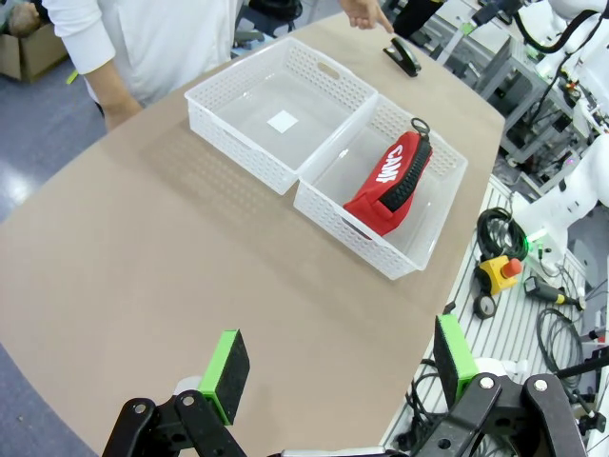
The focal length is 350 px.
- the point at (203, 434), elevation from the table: 32.5 cm.
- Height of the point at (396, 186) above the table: 9.8 cm.
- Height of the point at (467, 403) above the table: 35.4 cm.
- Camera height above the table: 42.7 cm.
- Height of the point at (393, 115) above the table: 5.6 cm.
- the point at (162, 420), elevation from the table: 31.0 cm.
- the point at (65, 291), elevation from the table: 0.0 cm.
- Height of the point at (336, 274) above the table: 0.0 cm.
